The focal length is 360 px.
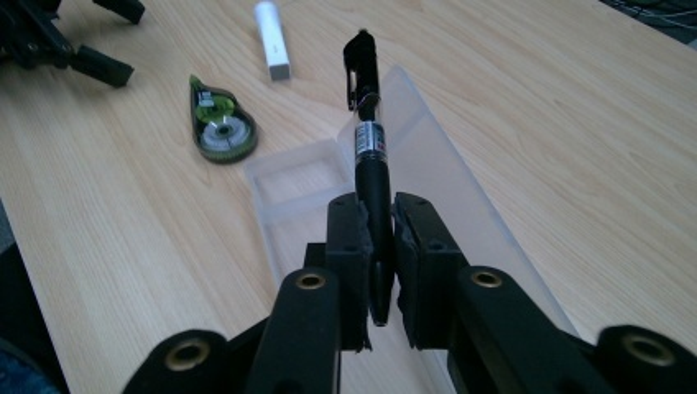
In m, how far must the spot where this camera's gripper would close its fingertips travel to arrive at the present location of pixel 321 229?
0.145

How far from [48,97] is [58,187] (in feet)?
0.343

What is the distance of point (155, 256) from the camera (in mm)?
238

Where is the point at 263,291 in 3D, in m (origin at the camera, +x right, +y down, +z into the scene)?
(-0.054, 0.061, 0.230)

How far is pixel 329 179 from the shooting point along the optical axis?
276 millimetres

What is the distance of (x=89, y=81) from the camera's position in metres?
0.323

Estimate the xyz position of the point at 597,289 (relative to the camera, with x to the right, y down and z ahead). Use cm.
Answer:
(16.7, 6.2, 23.7)

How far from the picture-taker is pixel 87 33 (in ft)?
1.172

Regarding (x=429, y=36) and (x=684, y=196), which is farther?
(x=429, y=36)

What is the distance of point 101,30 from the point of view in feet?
1.185

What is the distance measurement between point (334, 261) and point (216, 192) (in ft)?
0.701

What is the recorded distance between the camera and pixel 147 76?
12.93 inches

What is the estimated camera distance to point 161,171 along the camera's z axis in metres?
0.274

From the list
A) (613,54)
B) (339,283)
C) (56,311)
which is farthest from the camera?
(613,54)

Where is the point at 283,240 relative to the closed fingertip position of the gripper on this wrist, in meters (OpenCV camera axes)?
(-0.053, 0.024, 0.136)

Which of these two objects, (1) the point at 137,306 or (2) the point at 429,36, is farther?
(2) the point at 429,36

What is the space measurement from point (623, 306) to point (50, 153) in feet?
1.414

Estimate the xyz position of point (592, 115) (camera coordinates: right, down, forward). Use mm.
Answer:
(220, -73, 320)

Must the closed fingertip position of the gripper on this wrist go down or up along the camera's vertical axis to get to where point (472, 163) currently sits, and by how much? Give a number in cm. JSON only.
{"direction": "up", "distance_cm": 3.4}

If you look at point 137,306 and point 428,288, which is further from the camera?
point 137,306

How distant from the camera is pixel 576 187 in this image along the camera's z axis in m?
0.279

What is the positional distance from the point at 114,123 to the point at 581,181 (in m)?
0.384

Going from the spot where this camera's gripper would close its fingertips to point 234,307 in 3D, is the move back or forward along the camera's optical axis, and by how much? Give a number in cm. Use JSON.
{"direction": "forward", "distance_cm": 11.1}

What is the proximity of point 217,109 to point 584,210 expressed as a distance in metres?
0.297

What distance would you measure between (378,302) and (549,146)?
27.3 cm

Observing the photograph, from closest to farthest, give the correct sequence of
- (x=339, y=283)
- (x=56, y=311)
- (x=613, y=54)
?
1. (x=339, y=283)
2. (x=56, y=311)
3. (x=613, y=54)

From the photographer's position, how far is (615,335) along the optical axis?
0.056 m
